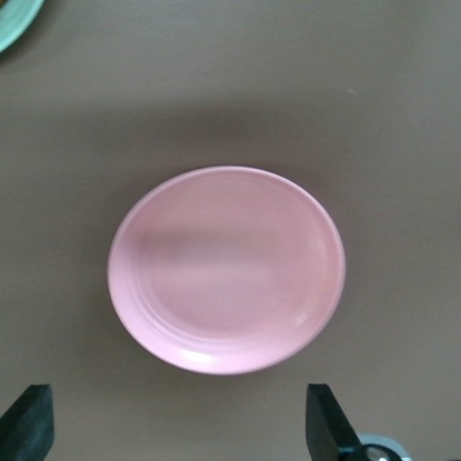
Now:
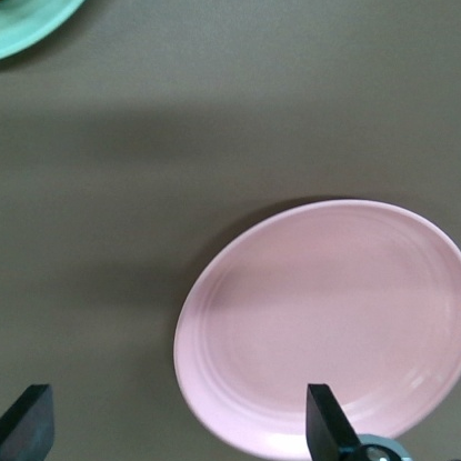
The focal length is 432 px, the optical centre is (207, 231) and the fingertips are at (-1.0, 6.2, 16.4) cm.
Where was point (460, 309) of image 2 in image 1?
[325, 257]
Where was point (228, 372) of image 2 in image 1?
[157, 303]
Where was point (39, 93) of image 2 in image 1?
[4, 90]
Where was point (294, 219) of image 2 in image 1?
[192, 181]
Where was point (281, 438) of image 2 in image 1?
[201, 356]
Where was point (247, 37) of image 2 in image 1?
[154, 47]
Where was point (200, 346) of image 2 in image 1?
[132, 281]
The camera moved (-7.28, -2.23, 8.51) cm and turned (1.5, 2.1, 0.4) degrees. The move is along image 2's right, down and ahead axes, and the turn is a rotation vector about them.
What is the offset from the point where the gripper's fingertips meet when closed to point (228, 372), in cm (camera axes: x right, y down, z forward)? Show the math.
Same point in image 1: (157, 303)
Lens distortion: small
With the camera's turn undone = (157, 303) rotated by (-1.5, -2.1, -0.4) degrees = (141, 315)
Shift in x = 141 - 228 = -87 px
Pixels from centre = 141 - 207 = -66 px
Depth = (focal length * move right - pixels from centre * move ahead) / shift = (432 * (-7.28) - (-66) * 8.51) / (-87) = (-3144.96 - (-561.66)) / (-87) = -2583.3 / (-87) = 29.7 cm
Right of the camera = (x - centre x) * depth / focal length = (228 - 207) * 29.7 / 432 = 1.4 cm
Down from the camera = (y - centre y) * depth / focal length = (372 - 231) * 29.7 / 432 = 9.7 cm
From the fingertips = (right, down, depth) - fingertips = (1.4, 9.7, 29.7) - (-1.0, 6.2, 16.4) = (2.4, 3.5, 13.3) cm
Between the fingers? no
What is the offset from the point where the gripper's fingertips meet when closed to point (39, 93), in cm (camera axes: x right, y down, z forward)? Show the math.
Same point in image 1: (4, 90)
Lens distortion: small
With the camera's turn undone = (4, 90) rotated by (-1.5, -2.1, -0.4) degrees = (-15, 101)
Shift in x = -15 - 39 = -54 px
Pixels from centre = -15 - 207 = -222 px
Depth = (focal length * move right - pixels from centre * move ahead) / shift = (432 * (-7.28) - (-222) * 8.51) / (-54) = (-3144.96 - (-1889.22)) / (-54) = -1255.74 / (-54) = 23.3 cm
Right of the camera = (x - centre x) * depth / focal length = (39 - 207) * 23.3 / 432 = -9.1 cm
Down from the camera = (y - centre y) * depth / focal length = (93 - 231) * 23.3 / 432 = -7.4 cm
From the fingertips = (right, down, depth) - fingertips = (-9.1, -7.4, 23.3) - (-1.0, 6.2, 16.4) = (-8.1, -13.6, 6.9) cm
Between the fingers? no
